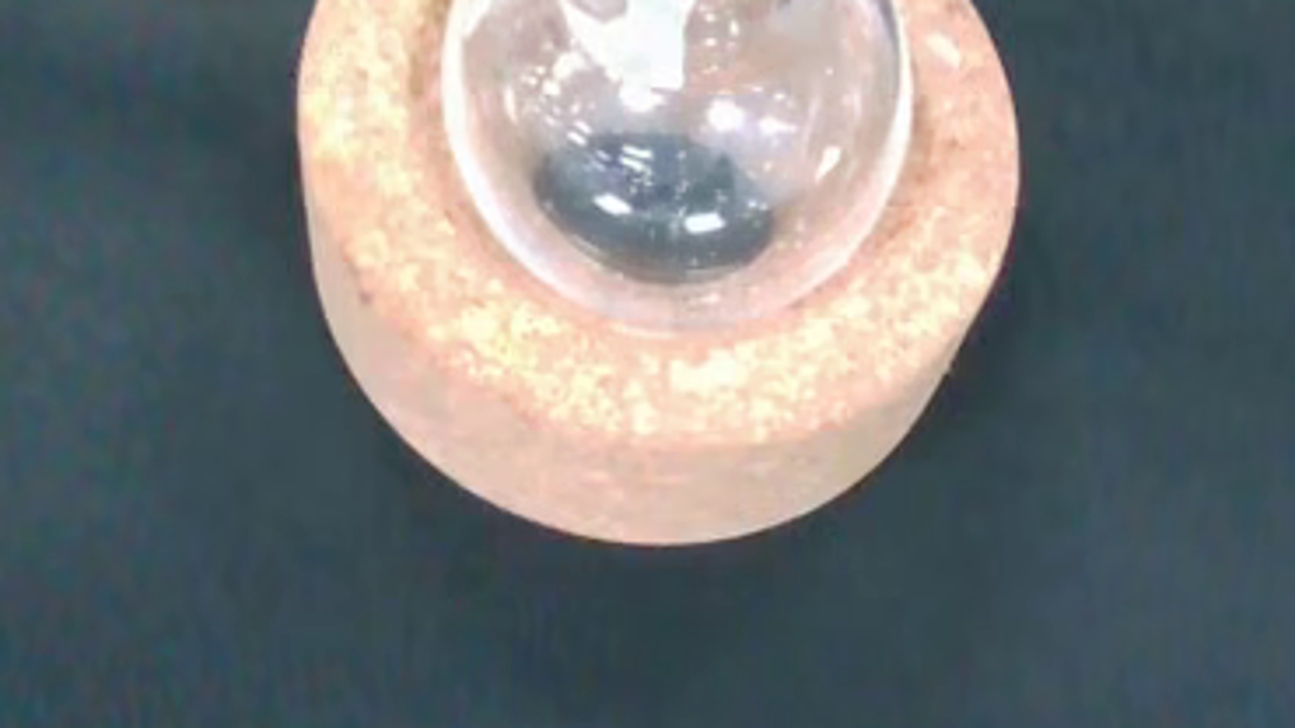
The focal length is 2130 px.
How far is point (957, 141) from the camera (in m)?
0.239
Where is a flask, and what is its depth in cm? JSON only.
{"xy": [677, 92], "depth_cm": 21.6}
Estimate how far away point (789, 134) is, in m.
0.223
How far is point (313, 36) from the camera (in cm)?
22.7
